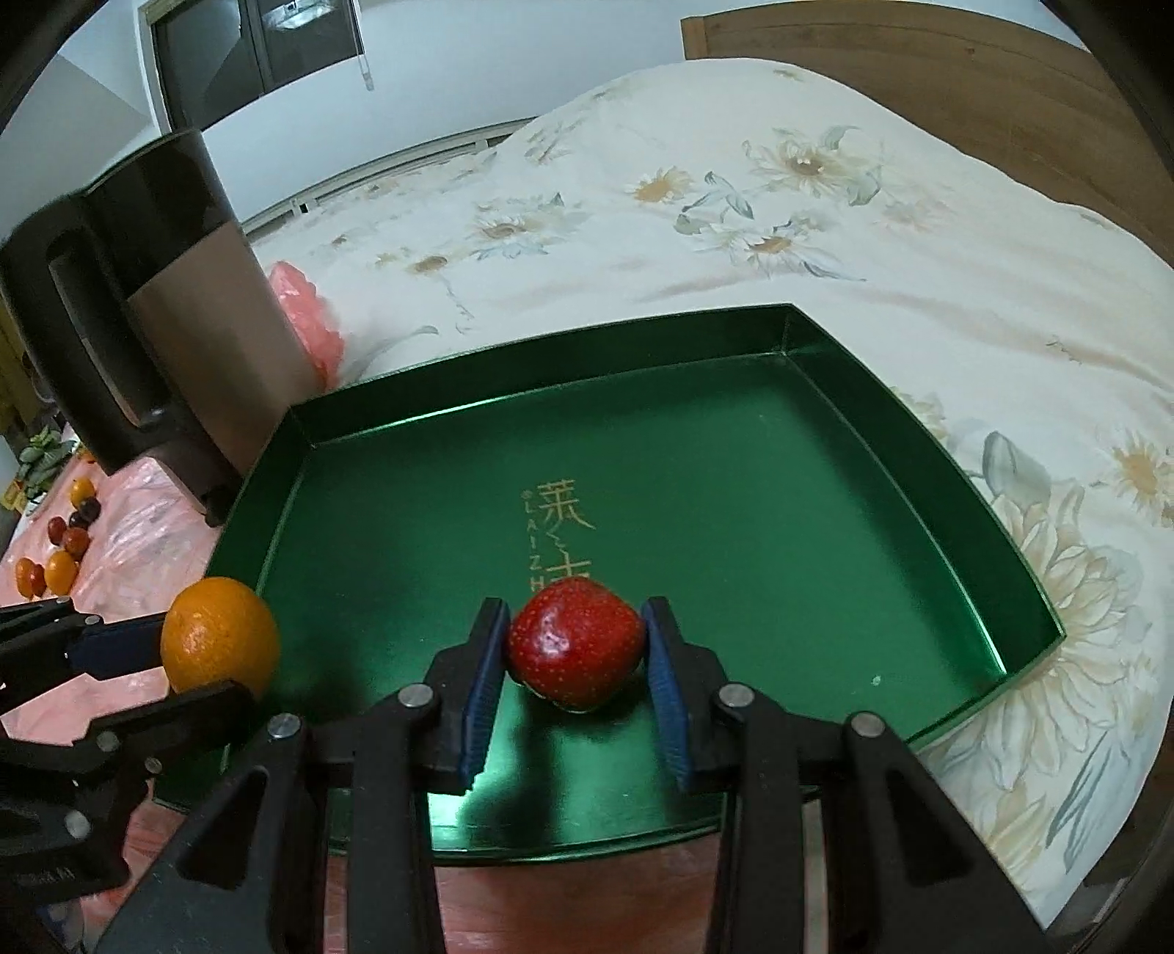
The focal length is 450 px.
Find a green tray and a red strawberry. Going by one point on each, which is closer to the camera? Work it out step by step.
Green tray: pixel (715, 461), depth ≈ 18.5 cm
Red strawberry: pixel (577, 641), depth ≈ 10.0 cm
Comparison: 10.0 < 18.5
Closer to the camera: red strawberry
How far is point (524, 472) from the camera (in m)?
0.20
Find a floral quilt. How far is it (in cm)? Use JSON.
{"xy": [690, 216], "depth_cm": 38.6}
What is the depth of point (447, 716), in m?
0.07
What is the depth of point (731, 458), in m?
0.18
